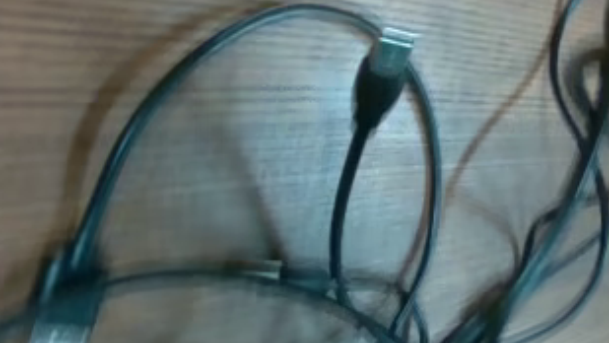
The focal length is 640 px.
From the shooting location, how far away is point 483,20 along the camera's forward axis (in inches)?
8.89

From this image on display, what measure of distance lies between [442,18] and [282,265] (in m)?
0.097

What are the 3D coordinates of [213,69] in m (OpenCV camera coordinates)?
(-0.022, -0.025, 0.167)

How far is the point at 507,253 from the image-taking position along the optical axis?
25.8 cm

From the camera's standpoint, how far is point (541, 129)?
10.19 inches

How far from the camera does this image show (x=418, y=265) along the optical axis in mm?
225

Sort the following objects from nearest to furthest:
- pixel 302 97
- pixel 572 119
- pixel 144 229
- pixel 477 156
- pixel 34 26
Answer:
1. pixel 34 26
2. pixel 144 229
3. pixel 302 97
4. pixel 477 156
5. pixel 572 119

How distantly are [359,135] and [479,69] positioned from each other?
0.200 feet

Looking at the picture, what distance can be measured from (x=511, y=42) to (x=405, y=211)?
78 mm

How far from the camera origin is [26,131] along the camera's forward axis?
14.3 cm

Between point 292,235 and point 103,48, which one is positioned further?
point 292,235

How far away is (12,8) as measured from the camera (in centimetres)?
13.8

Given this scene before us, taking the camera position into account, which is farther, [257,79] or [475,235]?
[475,235]

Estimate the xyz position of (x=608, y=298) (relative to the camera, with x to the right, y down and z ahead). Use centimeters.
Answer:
(16.5, 6.9, 32.6)

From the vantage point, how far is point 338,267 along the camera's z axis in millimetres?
201

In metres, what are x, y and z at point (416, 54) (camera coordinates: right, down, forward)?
(0.037, -0.038, 0.209)

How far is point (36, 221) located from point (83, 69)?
1.36 inches

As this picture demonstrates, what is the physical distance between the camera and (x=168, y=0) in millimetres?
157

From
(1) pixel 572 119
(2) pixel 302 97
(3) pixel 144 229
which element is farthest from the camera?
(1) pixel 572 119

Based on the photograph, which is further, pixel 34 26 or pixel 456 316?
pixel 456 316

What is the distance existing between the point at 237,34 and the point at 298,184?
4.5 centimetres

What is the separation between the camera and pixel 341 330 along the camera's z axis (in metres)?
0.207

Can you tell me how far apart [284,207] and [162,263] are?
3.9 cm
